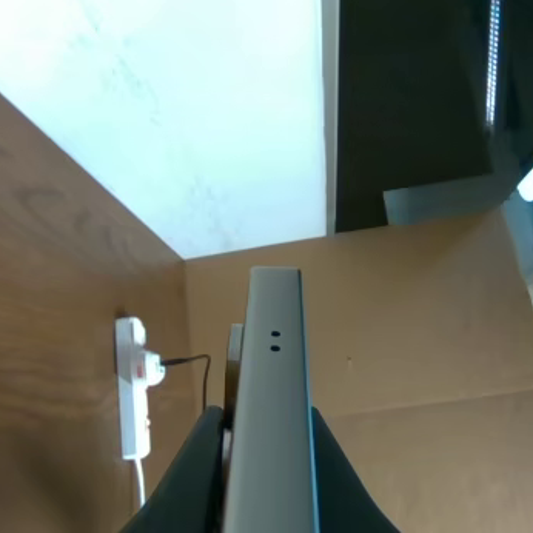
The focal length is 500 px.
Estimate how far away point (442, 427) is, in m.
1.038
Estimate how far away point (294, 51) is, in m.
0.556
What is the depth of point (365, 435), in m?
1.061
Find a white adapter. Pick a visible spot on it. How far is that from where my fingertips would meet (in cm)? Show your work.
Where the fingertips would meet: at (258, 433), depth: about 9.5 cm
White adapter: at (139, 362), depth: about 73.2 cm
Forward = object depth - fingertip depth = 73.2 - 9.5 = 63.7 cm
Right of the fingertips: about -18.1 cm
Down from the fingertips: about 12.2 cm
Distance = sqrt(forward^2 + right^2 + down^2) = sqrt(63.7^2 + (-18.1)^2 + 12.2^2) = 67.3 cm
